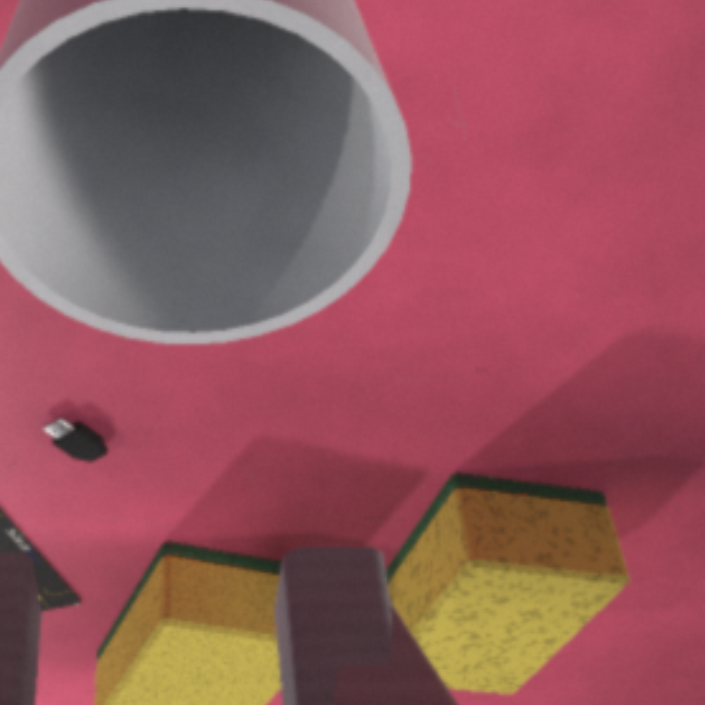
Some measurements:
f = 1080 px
From where the picture was taken, the cup at (187, 110) is about 22.8 cm away.
From the viewpoint of this photo, the plug at (77, 439) is 36.0 cm away.
As for the sponge at (505, 576) and the spot at pixel (691, 222), the farther away is the sponge at (505, 576).
Depth comparison of the spot at pixel (146, 332) and the spot at pixel (136, 347): the farther is the spot at pixel (136, 347).
Between the spot at pixel (372, 380) and the spot at pixel (576, 657), the lens is nearest to the spot at pixel (372, 380).
The spot at pixel (209, 97) has a depth from the camera of 23.1 cm.
The spot at pixel (49, 291) is at a depth of 18.3 cm.
